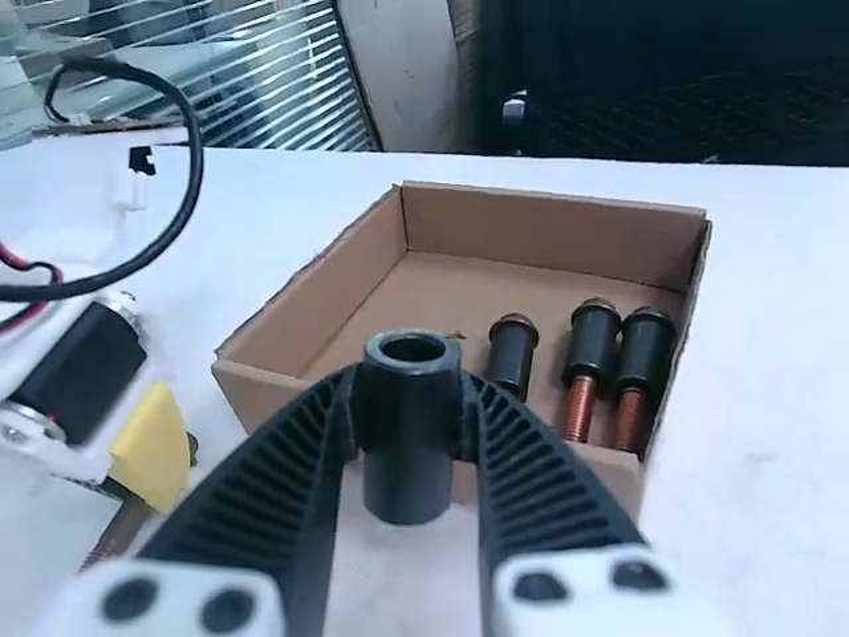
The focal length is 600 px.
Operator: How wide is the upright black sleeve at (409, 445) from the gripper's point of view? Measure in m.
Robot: 0.02 meters
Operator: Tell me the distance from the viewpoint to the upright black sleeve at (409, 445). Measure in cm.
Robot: 12 centimeters
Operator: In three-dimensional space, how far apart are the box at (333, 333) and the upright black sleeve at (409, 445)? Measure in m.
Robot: 0.17 meters
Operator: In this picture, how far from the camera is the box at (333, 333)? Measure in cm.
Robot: 27 centimeters
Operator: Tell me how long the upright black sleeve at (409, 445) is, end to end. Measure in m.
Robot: 0.04 meters
